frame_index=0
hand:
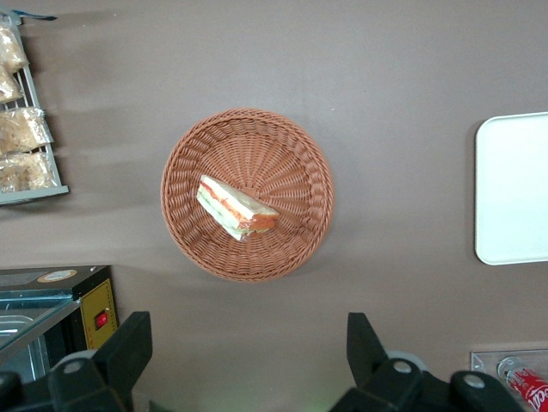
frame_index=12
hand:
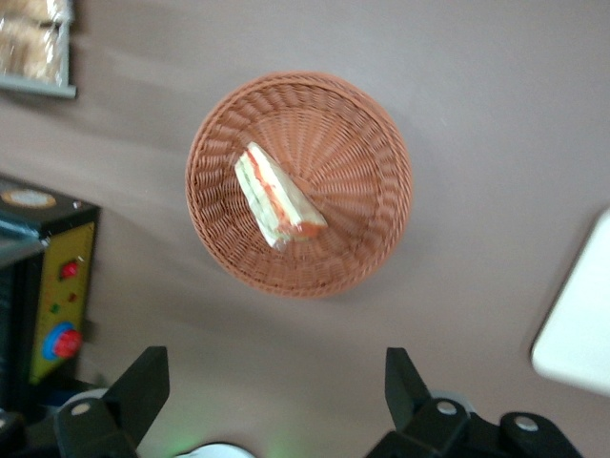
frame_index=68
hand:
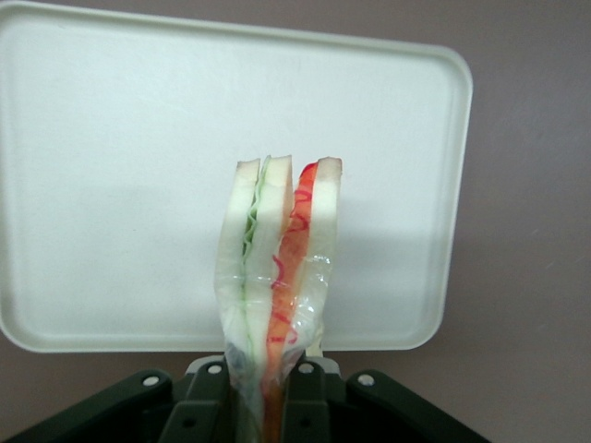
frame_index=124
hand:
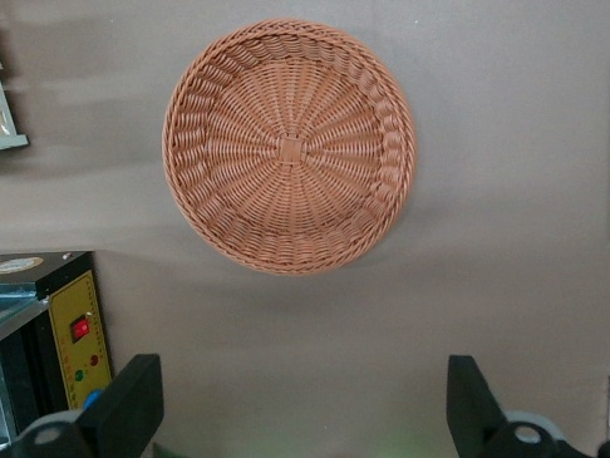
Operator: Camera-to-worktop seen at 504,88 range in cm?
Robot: 56.2
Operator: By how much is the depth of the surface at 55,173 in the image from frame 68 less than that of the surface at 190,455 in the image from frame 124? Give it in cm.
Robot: 47.4
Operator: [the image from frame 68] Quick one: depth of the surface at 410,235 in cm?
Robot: 32.9
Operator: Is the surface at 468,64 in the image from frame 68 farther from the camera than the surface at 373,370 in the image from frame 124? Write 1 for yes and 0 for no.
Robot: 0
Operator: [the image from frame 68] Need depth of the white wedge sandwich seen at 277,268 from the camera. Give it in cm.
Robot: 12.6
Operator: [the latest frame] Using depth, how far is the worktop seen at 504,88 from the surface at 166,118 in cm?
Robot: 40.2
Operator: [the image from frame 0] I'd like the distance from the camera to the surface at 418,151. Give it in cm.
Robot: 59.0
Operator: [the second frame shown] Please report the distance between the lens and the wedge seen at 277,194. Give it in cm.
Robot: 43.7
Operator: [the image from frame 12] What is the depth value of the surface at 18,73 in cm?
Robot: 48.4
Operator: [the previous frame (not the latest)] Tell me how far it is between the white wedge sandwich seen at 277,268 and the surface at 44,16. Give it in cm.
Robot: 27.9
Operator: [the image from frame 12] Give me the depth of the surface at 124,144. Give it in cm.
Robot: 53.7
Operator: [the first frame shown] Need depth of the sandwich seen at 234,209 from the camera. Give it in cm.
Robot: 51.3
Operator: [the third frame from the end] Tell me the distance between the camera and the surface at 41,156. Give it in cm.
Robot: 55.3
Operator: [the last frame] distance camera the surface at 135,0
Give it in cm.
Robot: 58.8
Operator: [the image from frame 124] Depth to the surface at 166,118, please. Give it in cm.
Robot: 56.7
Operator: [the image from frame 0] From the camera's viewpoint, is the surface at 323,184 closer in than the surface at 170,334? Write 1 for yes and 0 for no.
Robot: 1
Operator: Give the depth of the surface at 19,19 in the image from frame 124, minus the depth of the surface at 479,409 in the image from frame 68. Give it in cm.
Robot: 23.6
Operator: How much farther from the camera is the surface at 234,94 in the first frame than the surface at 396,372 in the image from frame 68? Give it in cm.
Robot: 23.7
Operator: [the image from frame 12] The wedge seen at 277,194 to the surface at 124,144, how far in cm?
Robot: 26.5
